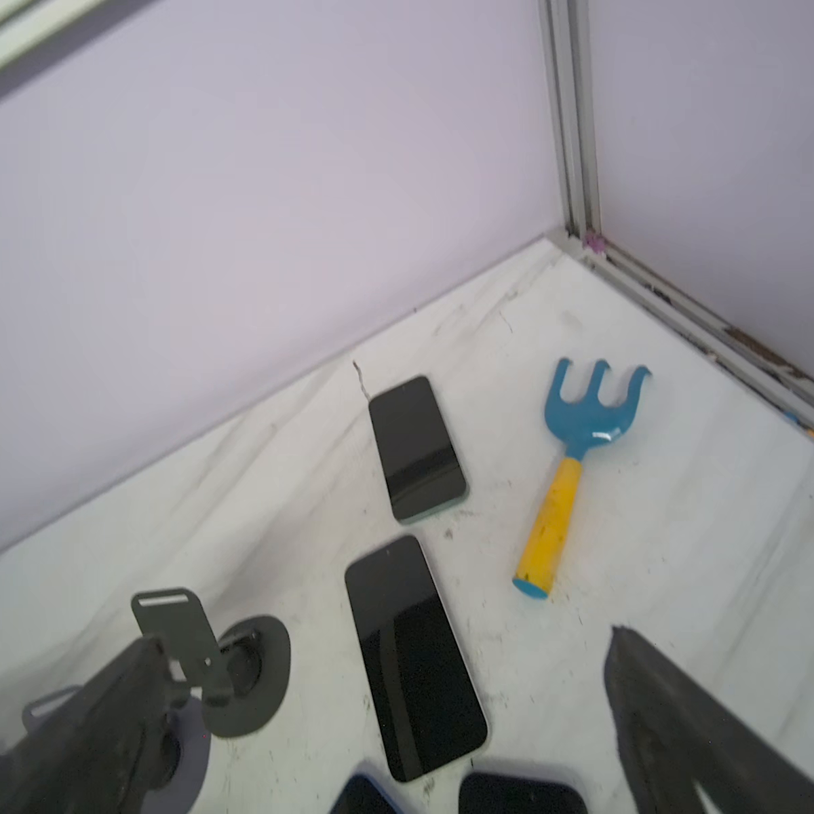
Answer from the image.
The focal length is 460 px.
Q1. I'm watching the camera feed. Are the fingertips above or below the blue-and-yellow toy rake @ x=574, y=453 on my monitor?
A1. below

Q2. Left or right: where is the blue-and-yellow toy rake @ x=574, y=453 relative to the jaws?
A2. right

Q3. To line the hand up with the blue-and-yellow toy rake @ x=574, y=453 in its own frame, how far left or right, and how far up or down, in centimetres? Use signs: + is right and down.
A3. (15.3, 11.1)

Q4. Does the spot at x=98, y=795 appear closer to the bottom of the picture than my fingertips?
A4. yes

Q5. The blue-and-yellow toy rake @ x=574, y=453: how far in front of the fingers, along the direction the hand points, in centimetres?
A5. 24.5

